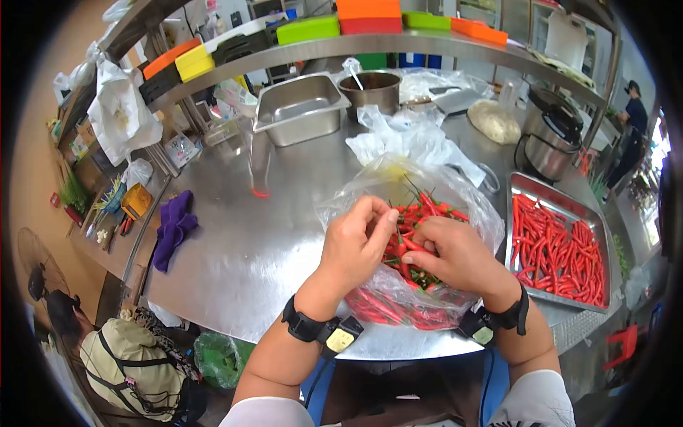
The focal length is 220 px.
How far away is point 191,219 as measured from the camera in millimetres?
459

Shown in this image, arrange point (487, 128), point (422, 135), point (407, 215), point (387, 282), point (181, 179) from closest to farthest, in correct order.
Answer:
point (387, 282) < point (407, 215) < point (422, 135) < point (487, 128) < point (181, 179)

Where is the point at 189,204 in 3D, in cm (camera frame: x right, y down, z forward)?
(-43.7, -0.7, 51.0)

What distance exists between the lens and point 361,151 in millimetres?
503

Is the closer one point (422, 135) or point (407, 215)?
point (407, 215)

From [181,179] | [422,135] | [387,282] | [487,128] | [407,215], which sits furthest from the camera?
[181,179]

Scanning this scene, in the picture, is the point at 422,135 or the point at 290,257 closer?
the point at 290,257

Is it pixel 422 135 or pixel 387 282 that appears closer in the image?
pixel 387 282

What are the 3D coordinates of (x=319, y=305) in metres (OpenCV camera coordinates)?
(-0.028, 0.116, 0.237)

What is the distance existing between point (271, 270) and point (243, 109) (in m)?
0.550

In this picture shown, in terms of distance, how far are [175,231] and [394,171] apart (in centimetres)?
53.8

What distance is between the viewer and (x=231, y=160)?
2.016ft

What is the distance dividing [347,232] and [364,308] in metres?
0.139

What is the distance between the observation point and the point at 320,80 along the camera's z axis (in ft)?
2.291

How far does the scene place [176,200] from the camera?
503mm

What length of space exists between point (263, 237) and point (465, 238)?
0.388 meters

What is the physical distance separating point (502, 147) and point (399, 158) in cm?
45.3

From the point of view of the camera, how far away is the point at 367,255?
23.1 centimetres

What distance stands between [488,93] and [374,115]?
0.830 metres

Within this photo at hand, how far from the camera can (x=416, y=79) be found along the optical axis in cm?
104.4

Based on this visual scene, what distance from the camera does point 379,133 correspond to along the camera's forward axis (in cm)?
48.1

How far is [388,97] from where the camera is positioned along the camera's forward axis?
574 mm

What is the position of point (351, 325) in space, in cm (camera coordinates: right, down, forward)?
(1.0, 14.9, 24.7)
